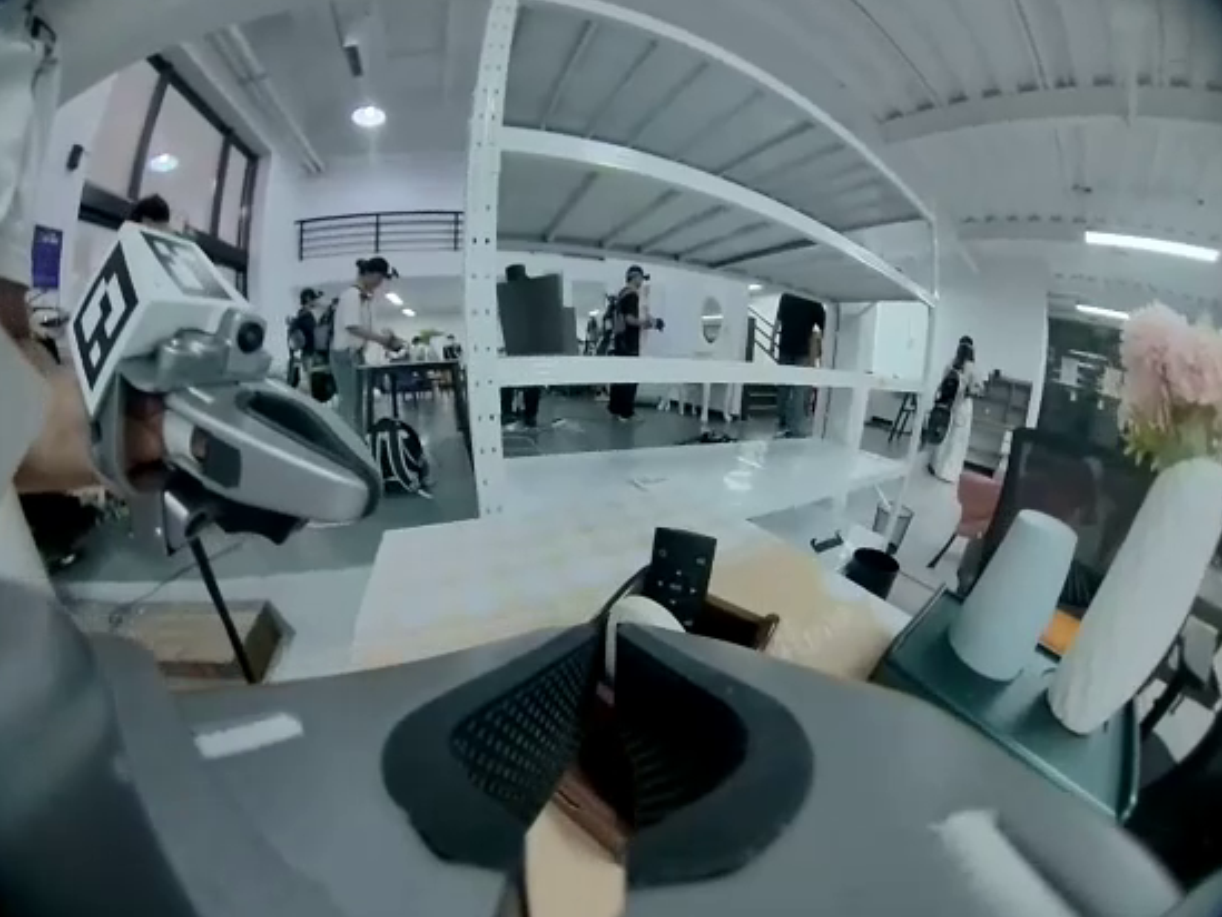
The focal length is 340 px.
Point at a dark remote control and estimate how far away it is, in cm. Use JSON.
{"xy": [684, 557], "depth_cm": 22.2}
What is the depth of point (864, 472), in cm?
125.6
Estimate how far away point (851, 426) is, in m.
1.758
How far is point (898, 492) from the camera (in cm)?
143.8
